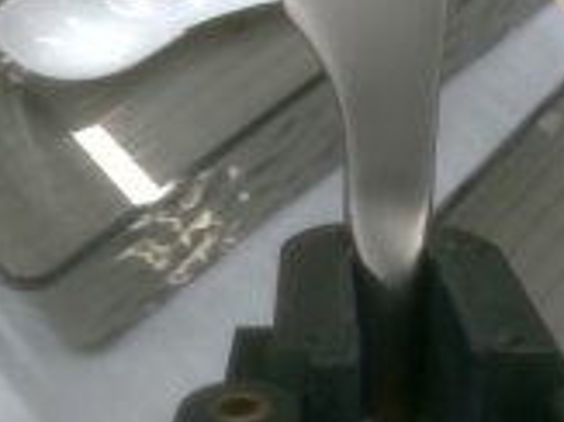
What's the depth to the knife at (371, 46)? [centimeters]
about 9 centimeters

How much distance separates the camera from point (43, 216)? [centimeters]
about 27 centimeters

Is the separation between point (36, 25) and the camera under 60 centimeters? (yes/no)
yes

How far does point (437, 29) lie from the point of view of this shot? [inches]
about 4 inches

